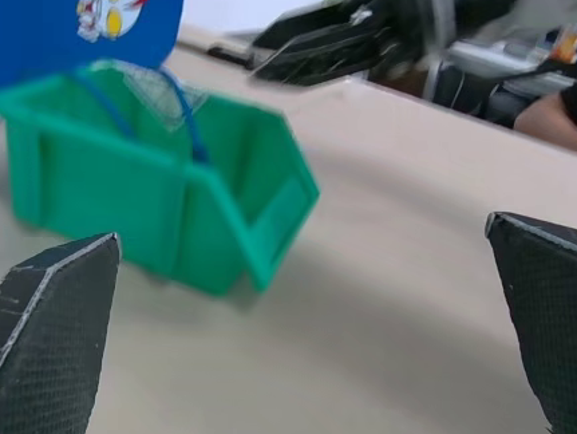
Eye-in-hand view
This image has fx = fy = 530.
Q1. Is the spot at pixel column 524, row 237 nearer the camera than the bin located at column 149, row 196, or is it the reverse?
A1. the spot at pixel column 524, row 237

